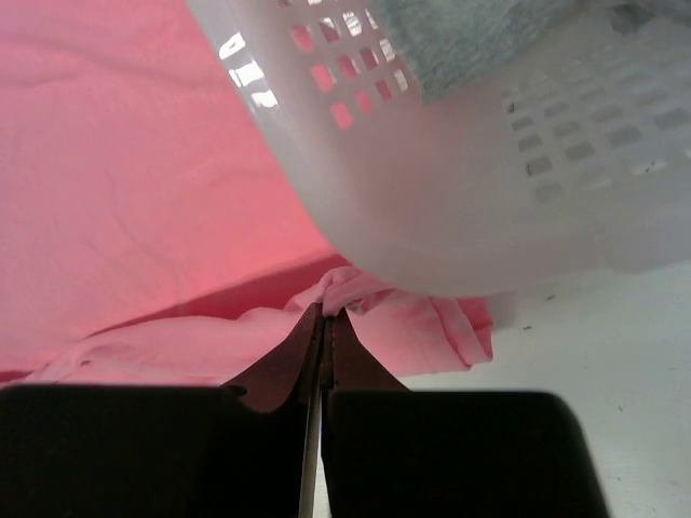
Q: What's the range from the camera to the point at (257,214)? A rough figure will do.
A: 9 inches
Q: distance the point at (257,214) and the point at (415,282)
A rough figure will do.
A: 6 inches
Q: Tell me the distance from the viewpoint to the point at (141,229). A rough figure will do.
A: 10 inches
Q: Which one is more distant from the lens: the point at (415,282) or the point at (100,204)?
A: the point at (100,204)
